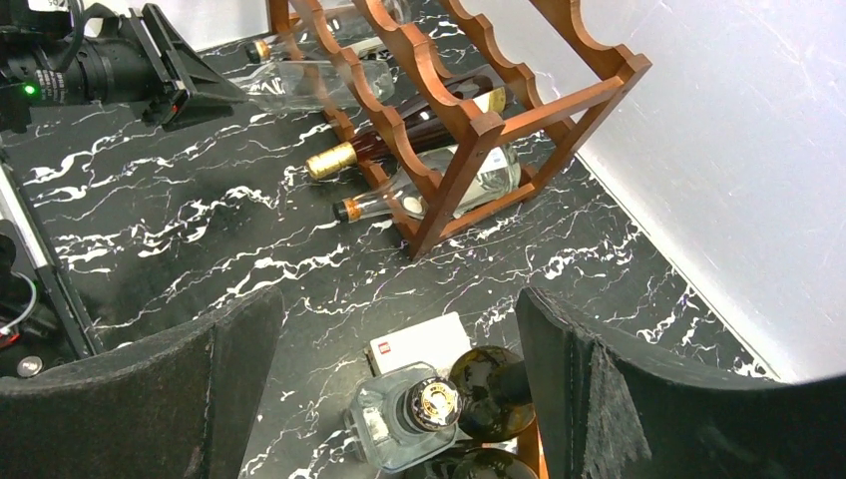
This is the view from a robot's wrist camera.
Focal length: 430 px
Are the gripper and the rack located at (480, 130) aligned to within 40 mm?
No.

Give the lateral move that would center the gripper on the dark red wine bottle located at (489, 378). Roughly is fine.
56 mm right.

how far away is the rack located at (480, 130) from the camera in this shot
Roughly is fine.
345 mm.

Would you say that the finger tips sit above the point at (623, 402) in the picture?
Yes.

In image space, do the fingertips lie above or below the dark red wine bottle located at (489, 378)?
Above.

